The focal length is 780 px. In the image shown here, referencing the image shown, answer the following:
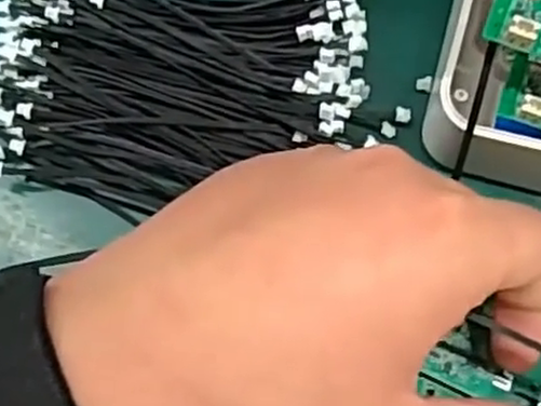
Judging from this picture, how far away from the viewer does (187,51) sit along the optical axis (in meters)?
0.30

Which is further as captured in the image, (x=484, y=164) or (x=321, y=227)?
(x=484, y=164)

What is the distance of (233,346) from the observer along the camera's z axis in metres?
0.19

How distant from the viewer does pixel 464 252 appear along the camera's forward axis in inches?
8.00

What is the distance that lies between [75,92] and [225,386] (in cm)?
14.9

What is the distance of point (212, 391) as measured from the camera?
0.19 m

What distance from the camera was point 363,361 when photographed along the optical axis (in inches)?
7.75

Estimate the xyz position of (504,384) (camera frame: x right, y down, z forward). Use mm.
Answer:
(80, 62, 273)

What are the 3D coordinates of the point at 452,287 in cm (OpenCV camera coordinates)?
(4.7, 2.2, 20.3)

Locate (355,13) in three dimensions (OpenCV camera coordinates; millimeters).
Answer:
(33, -74, 304)

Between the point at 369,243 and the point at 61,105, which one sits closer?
the point at 369,243

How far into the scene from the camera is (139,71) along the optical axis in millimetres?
293

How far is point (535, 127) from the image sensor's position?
0.835 feet

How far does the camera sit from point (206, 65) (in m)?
0.29

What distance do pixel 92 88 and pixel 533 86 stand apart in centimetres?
15.7

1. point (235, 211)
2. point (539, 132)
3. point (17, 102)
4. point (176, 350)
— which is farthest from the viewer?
point (17, 102)

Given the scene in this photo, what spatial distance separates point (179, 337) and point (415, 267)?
62mm

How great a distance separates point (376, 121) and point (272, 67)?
4.6 centimetres

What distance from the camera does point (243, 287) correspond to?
0.635 feet

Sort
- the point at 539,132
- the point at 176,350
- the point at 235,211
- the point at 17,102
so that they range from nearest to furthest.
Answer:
the point at 176,350 < the point at 235,211 < the point at 539,132 < the point at 17,102

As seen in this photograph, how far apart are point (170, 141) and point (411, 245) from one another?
0.400ft

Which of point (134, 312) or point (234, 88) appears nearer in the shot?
point (134, 312)

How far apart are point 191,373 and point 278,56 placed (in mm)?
147
